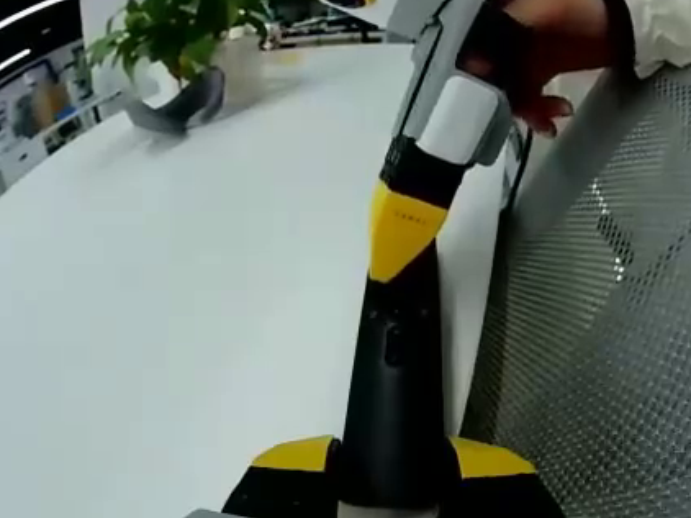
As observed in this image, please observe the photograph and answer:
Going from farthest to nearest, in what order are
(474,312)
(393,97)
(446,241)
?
(393,97)
(446,241)
(474,312)

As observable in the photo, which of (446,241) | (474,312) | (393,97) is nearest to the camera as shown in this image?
(474,312)

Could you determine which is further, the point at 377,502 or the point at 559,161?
the point at 559,161

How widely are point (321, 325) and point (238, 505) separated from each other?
0.381ft

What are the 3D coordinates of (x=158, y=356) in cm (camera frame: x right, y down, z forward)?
(-10.8, 5.4, 17.1)

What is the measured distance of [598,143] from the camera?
0.15 metres

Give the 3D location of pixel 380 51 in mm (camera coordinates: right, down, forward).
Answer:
(92, -664, 965)

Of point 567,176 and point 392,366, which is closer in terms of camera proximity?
point 392,366

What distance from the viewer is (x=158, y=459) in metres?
0.12

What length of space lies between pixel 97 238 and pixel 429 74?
0.33 meters

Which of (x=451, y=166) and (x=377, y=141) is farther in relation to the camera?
(x=377, y=141)

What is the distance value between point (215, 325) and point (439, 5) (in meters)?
0.19

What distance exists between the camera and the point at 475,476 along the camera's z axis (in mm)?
74

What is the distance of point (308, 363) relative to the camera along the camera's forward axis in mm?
161

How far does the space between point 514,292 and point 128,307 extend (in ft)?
0.81

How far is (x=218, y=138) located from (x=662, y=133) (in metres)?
0.47

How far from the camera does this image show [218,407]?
5.75 inches

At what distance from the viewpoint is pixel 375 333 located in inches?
5.51

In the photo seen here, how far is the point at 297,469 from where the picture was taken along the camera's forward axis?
3.23 inches

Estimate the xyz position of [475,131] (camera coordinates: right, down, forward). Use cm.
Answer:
(4.5, -4.6, 11.1)

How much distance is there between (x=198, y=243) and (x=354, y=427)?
192mm

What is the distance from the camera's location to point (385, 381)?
118 millimetres

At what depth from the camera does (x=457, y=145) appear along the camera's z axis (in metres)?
0.12
